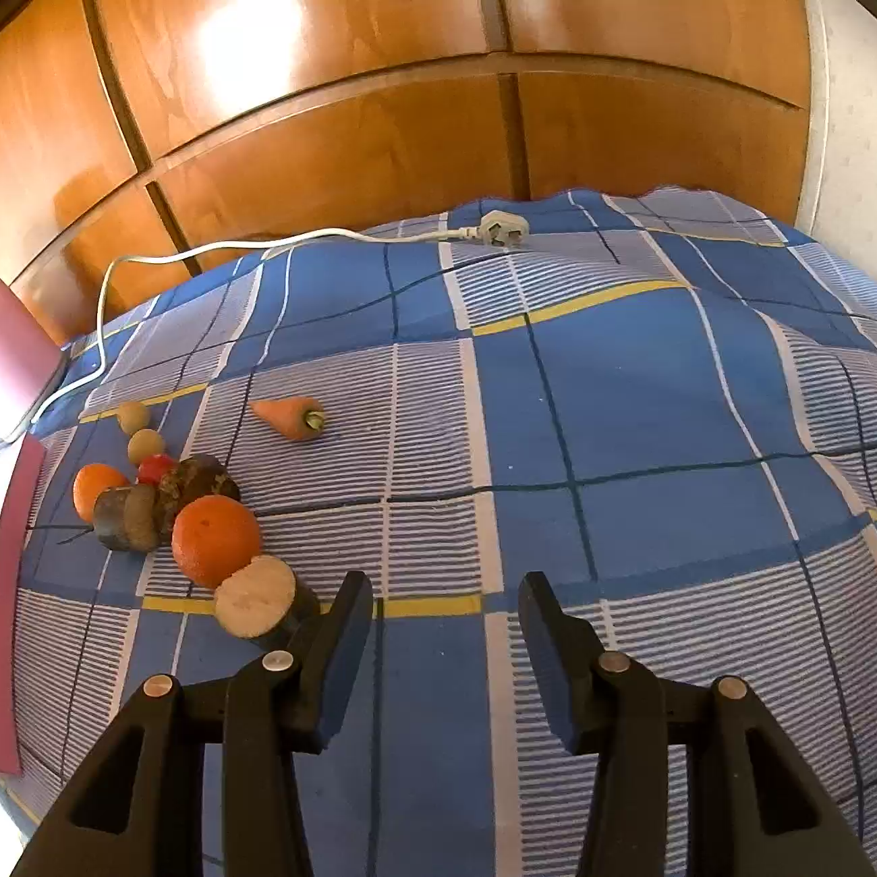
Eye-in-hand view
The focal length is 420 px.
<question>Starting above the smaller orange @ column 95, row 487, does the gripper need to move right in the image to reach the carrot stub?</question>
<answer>yes</answer>
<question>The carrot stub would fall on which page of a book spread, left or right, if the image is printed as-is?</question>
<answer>left</answer>
